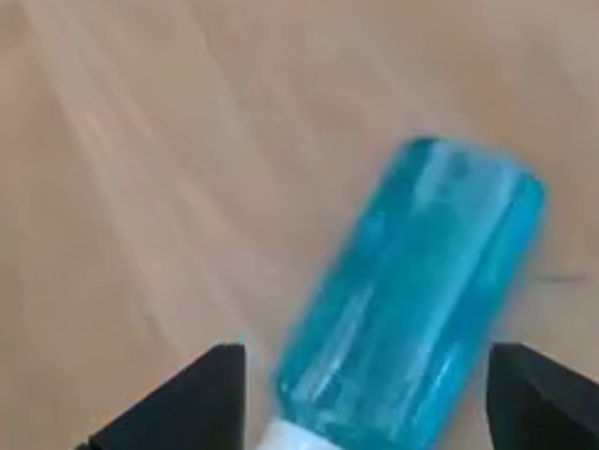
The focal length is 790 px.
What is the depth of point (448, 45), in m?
0.21
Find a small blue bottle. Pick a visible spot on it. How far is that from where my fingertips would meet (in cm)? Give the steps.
Where the fingertips would meet: at (363, 371), depth ≈ 11.0 cm
Small blue bottle: at (385, 350), depth ≈ 15.2 cm
Ahead = object depth − fingertip depth = 15.2 − 11.0 = 4.2 cm
Right of the fingertips ≈ 0.8 cm
Down from the fingertips ≈ 0.3 cm
Total distance = √(ahead² + right² + down²) = √(4.2² + 0.8² + 0.3²) = 4.3 cm
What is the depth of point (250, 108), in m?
0.21
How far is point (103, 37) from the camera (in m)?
0.24
